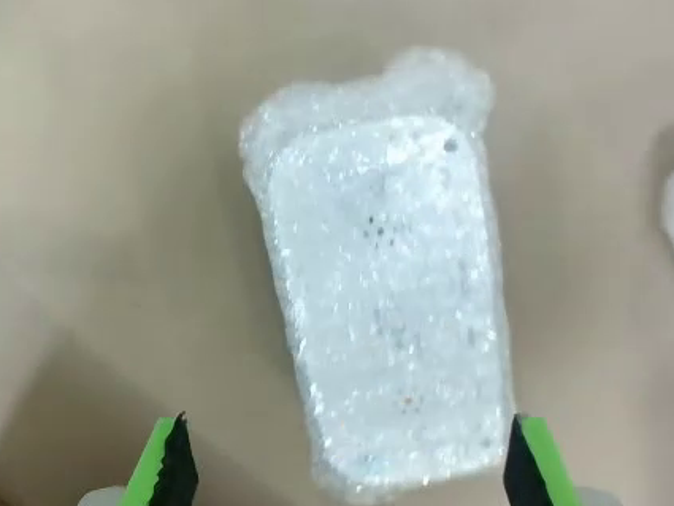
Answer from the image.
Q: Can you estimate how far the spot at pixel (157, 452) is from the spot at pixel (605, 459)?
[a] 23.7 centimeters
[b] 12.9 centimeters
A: a
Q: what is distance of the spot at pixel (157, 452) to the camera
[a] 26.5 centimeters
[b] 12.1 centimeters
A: b
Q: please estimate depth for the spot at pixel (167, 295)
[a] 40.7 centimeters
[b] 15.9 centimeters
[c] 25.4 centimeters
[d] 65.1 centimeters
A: c
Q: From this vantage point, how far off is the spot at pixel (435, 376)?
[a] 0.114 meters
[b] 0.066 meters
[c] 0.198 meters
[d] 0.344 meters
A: c
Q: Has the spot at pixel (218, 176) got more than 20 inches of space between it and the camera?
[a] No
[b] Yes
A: a
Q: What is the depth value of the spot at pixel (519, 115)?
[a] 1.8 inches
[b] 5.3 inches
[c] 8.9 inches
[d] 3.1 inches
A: c
